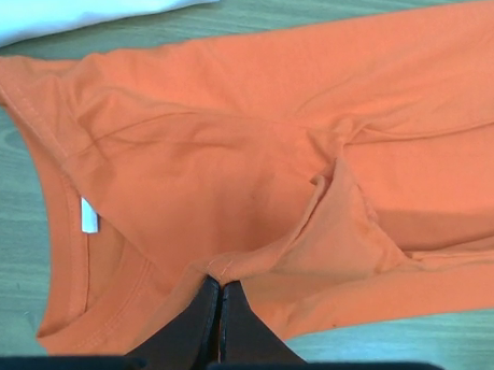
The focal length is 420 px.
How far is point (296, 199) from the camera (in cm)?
31.9
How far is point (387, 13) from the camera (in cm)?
31.9
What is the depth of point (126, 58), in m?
0.30
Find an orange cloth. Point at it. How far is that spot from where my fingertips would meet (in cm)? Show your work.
Where the fingertips would meet: at (222, 285), depth ≈ 14.9 cm
Orange cloth: at (368, 168), depth ≈ 32.3 cm
Forward = object depth - fingertip depth = 32.3 - 14.9 = 17.4 cm
Right of the fingertips ≈ 10.5 cm
Down from the fingertips ≈ -6.8 cm
Distance = sqrt(forward^2 + right^2 + down^2) = sqrt(17.4^2 + 10.5^2 + (-6.8)^2) = 21.4 cm
